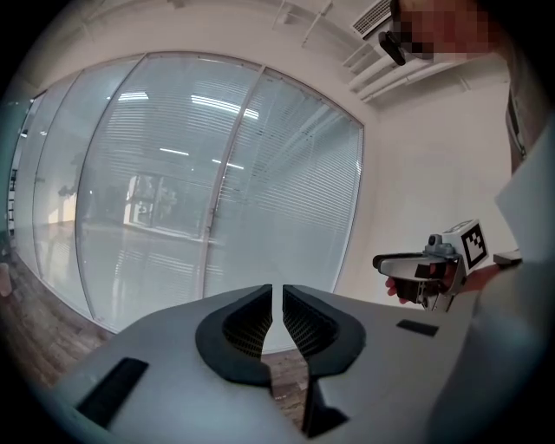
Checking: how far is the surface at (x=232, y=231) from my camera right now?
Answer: 77.2 cm.
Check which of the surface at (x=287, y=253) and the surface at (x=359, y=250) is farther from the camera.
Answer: The surface at (x=359, y=250), by depth.
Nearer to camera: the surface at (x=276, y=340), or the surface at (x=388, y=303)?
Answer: That's the surface at (x=388, y=303).
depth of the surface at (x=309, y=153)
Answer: Looks like 90.3 cm.
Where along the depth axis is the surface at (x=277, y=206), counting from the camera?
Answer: The depth is 85.9 cm.
